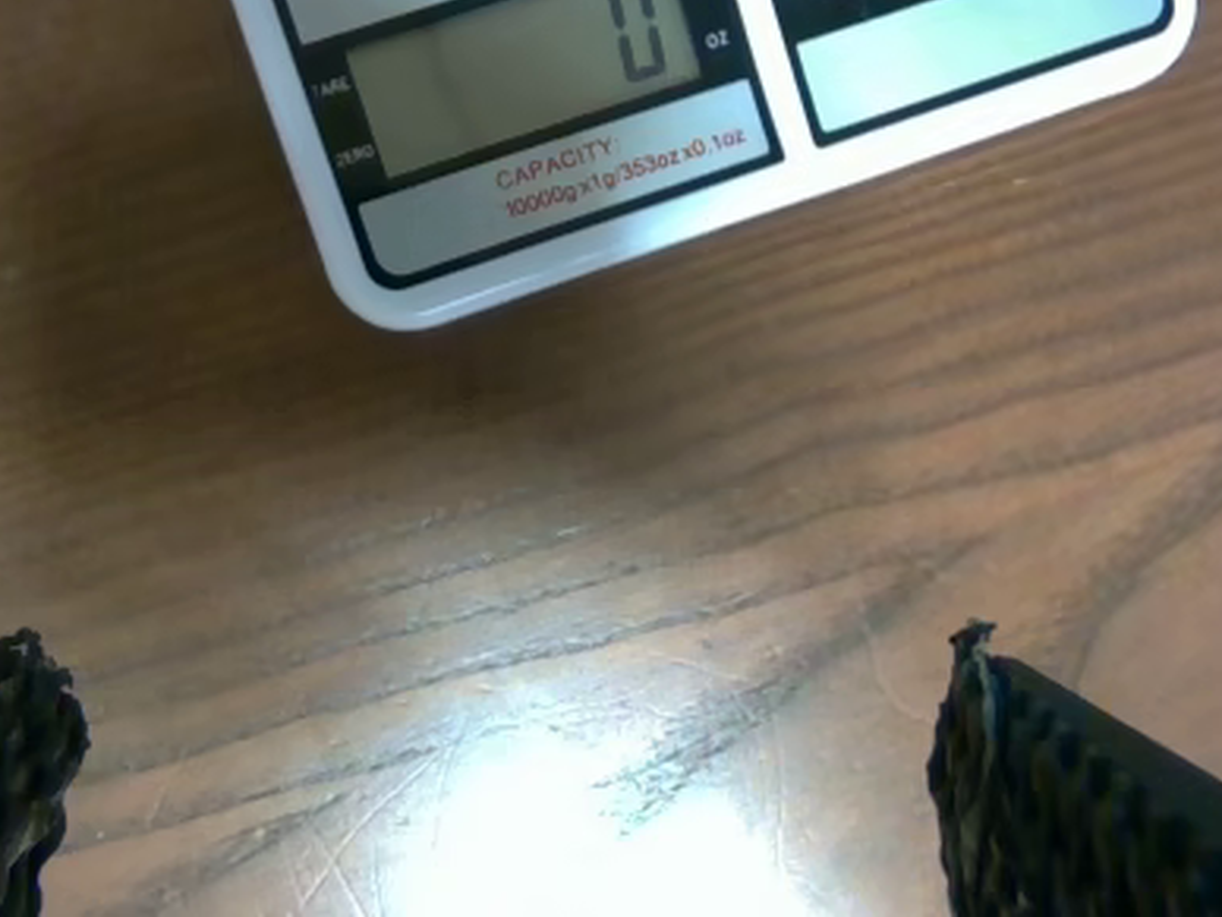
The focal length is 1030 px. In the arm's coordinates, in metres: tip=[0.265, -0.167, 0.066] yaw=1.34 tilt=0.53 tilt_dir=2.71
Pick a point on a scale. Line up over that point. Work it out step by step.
Scale: at (644, 4)
Where the gripper would land: (457, 585)
Error right in the image: about 0.027 m
Error up in the image: about 0.092 m
Image right, in the arm's axes = (cos(yaw), sin(yaw)) = (cos(1.34), sin(1.34)) = (0.229, 0.973)
Image up, in the arm's axes = (-sin(yaw), cos(yaw)) = (-0.973, 0.229)
Move = error right * image right + error up * image up = 0.027 * (0.229, 0.973) + 0.092 * (-0.973, 0.229) = (-0.083, 0.047) m
New position = tip + move = (0.265, -0.167) + (-0.083, 0.047) = (0.182, -0.120) m
Distance to move = sqrt((-0.083)^2 + 0.047^2) = 0.095 m
Already lined up (within 0.02 m)? 0.095 >= 0.02, so no
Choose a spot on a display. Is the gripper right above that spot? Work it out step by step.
Display: at (574, 48)
Where the gripper would land: (457, 585)
Error right in the image: about 0.016 m
Error up in the image: about 0.084 m
Image right, in the arm's axes = (cos(yaw), sin(yaw)) = (cos(1.34), sin(1.34)) = (0.229, 0.973)
Image up, in the arm's axes = (-sin(yaw), cos(yaw)) = (-0.973, 0.229)
Move = error right * image right + error up * image up = 0.016 * (0.229, 0.973) + 0.084 * (-0.973, 0.229) = (-0.078, 0.035) m
New position = tip + move = (0.265, -0.167) + (-0.078, 0.035) = (0.187, -0.132) m
Distance to move = sqrt((-0.078)^2 + 0.035^2) = 0.085 m
Lined up (within 0.02 m)? 0.085 >= 0.02, so no
